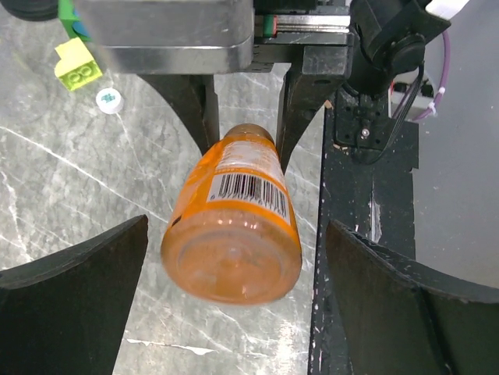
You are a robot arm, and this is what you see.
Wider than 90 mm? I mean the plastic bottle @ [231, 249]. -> No
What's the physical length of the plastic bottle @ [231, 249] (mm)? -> ~81 mm
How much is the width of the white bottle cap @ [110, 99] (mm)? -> ~30 mm
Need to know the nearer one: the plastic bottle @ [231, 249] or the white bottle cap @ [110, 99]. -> The plastic bottle
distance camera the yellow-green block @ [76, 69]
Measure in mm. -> ~372 mm
